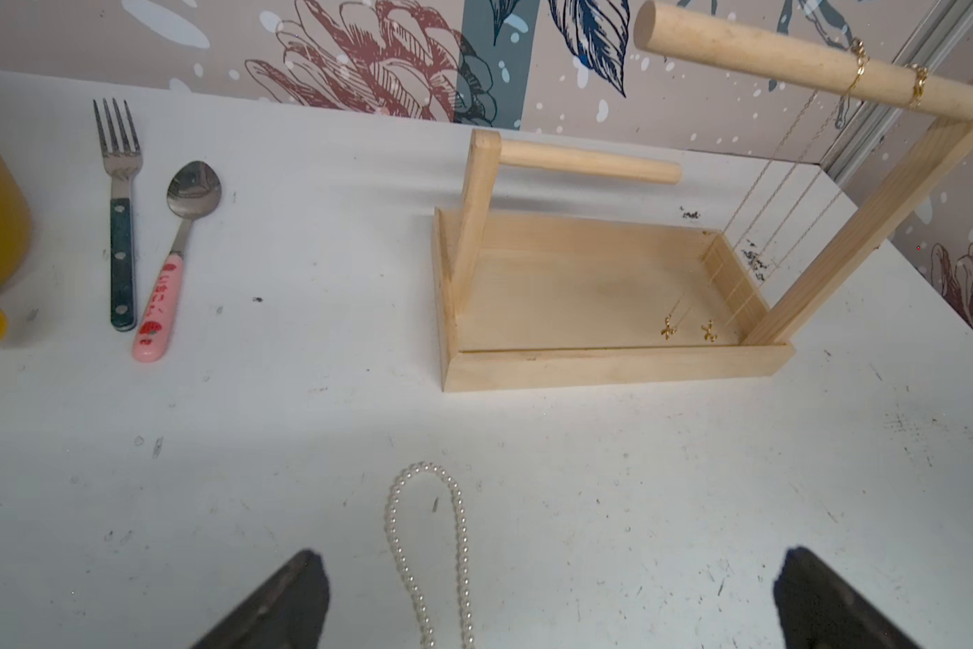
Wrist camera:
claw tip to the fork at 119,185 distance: 17.7 in
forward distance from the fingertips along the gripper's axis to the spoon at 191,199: 11.8 in
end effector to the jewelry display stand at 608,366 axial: 9.4 in
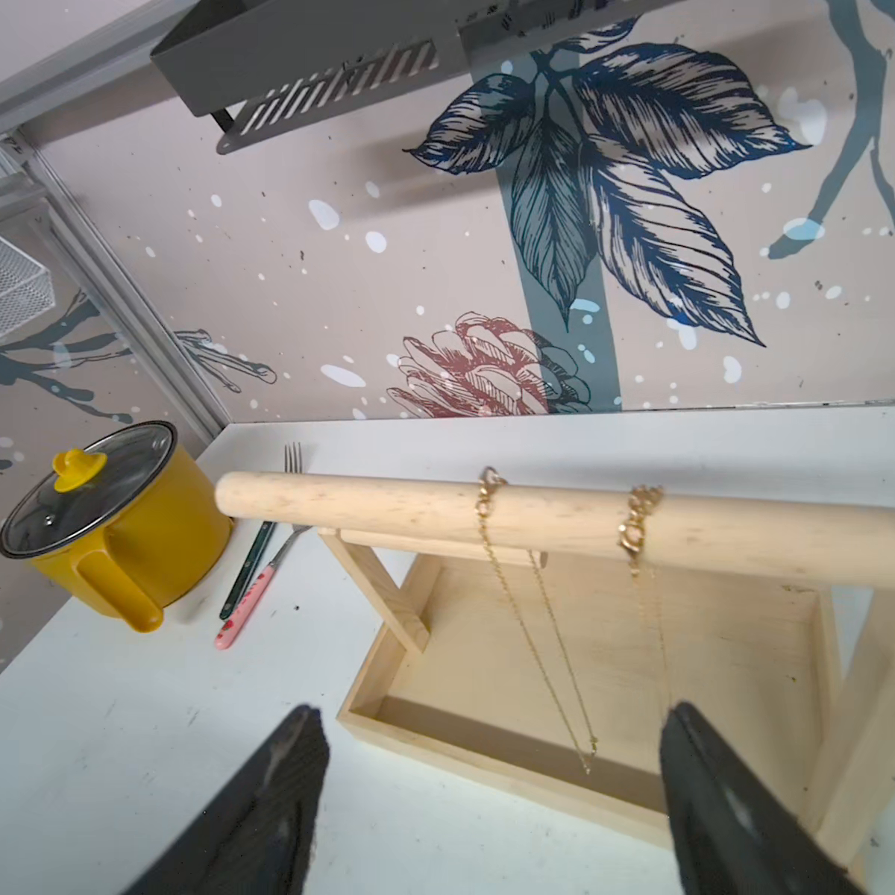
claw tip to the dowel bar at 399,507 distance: 3.2 in
